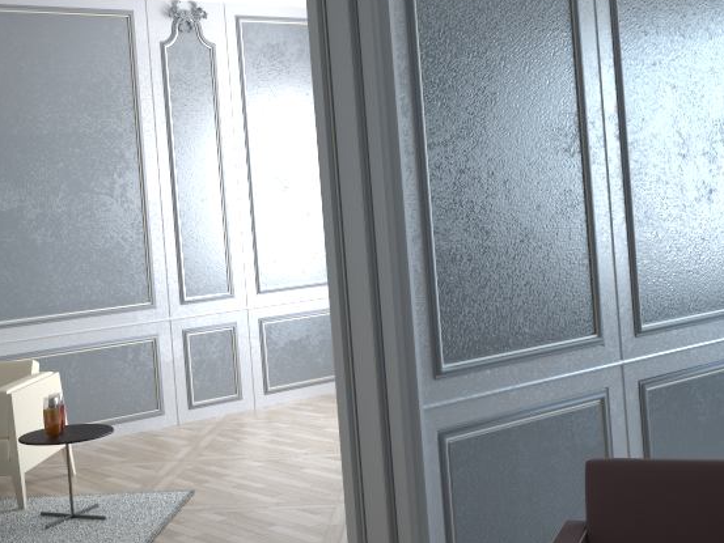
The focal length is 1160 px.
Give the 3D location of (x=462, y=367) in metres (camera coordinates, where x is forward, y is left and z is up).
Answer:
(3.68, -0.31, -0.30)

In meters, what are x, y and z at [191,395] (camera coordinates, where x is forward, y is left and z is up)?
(7.28, 1.07, -0.78)

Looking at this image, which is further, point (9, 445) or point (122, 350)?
point (122, 350)

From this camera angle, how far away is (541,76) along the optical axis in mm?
3946

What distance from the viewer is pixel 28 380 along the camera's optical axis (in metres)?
5.61

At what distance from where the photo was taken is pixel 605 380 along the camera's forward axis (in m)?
4.15

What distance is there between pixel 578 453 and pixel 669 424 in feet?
1.72

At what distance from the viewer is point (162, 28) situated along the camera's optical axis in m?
7.16

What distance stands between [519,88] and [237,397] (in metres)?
4.12

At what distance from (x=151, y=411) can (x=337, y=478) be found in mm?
1936

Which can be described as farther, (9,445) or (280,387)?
(280,387)

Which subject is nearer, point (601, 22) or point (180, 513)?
point (601, 22)

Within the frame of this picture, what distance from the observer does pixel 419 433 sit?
11.7ft

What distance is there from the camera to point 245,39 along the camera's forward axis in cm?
757

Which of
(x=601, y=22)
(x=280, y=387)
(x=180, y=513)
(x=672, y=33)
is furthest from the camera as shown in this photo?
(x=280, y=387)

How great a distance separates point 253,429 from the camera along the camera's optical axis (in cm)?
691

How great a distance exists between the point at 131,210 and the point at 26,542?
2714 mm

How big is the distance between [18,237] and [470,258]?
365cm

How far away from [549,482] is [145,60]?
13.8ft

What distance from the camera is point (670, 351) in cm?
439

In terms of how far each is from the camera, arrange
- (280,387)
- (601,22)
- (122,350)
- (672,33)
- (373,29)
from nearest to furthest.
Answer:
(373,29), (601,22), (672,33), (122,350), (280,387)

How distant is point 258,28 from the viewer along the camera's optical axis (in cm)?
764

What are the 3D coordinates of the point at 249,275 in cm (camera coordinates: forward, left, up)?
(759, 74, -3)
